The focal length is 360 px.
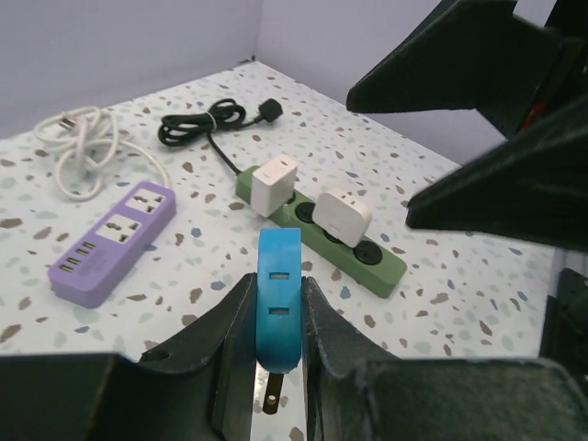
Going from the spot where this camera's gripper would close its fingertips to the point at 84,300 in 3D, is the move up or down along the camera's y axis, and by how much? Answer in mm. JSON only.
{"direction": "down", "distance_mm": 48}

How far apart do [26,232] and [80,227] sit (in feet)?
0.169

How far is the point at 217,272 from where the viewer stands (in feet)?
1.315

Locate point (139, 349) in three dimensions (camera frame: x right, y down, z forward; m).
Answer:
(-0.147, 0.115, 0.324)

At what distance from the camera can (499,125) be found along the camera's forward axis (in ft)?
0.621

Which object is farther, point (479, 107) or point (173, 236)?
point (173, 236)

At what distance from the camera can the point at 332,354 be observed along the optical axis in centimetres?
7.1

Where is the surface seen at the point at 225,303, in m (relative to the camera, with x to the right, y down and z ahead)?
(-0.022, 0.024, 0.108)

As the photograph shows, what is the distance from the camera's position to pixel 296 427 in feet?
1.003

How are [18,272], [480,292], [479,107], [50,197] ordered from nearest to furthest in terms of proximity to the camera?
[479,107]
[18,272]
[50,197]
[480,292]

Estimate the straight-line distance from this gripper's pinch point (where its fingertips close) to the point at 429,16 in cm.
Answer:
15.6

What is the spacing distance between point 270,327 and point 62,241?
0.361 m

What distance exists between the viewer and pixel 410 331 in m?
0.400

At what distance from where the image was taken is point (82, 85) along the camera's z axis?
22.45 inches

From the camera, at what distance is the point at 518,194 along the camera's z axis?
12.2 centimetres

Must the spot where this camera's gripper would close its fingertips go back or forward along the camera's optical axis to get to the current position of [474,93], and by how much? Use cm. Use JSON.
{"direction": "forward", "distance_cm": 5.2}

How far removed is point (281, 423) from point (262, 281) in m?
0.232

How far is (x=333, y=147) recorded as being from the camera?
638 millimetres

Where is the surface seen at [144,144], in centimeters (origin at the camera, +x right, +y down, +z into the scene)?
(-23.2, -11.8, 53.3)

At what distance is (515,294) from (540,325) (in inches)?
1.83

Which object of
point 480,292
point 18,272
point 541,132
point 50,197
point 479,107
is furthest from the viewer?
point 480,292

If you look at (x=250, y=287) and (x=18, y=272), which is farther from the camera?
(x=18, y=272)

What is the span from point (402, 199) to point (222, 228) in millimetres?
291

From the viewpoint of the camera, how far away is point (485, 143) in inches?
26.39

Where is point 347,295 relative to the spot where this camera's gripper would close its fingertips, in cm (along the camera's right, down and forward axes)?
(6.4, 5.9, 26.8)

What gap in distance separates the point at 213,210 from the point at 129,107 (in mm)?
275

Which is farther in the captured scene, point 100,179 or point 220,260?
point 100,179
